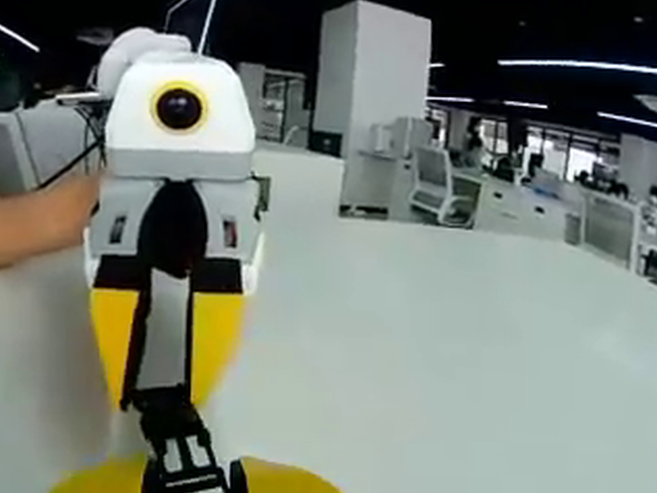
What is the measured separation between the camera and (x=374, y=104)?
4.954 m

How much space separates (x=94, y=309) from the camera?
0.490ft

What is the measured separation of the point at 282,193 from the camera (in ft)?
7.119

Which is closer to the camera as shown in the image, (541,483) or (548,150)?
(541,483)

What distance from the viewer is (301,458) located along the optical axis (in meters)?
0.180

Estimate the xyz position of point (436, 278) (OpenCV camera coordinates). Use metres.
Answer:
(0.127, 0.035, 0.498)

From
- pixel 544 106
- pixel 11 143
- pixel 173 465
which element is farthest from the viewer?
pixel 544 106

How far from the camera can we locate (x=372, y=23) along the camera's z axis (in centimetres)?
478.3

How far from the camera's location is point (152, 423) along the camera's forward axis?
0.424 feet

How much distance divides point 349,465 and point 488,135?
20.028 ft

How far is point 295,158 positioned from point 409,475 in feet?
6.765

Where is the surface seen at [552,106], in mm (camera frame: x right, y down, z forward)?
(3077, -1807, 5055)

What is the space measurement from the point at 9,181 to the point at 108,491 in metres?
1.468

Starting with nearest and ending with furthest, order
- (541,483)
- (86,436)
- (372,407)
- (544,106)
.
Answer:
(86,436) < (541,483) < (372,407) < (544,106)

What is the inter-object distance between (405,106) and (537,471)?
17.287 ft

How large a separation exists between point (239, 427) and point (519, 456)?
153 mm

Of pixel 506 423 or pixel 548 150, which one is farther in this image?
pixel 548 150

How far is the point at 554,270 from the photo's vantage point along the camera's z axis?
26.66 inches

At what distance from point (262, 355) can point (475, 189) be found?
10.854 feet

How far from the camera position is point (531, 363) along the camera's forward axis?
1.043ft

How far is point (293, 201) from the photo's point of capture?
86.64 inches

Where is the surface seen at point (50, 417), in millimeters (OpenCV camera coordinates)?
(-123, 79, 159)
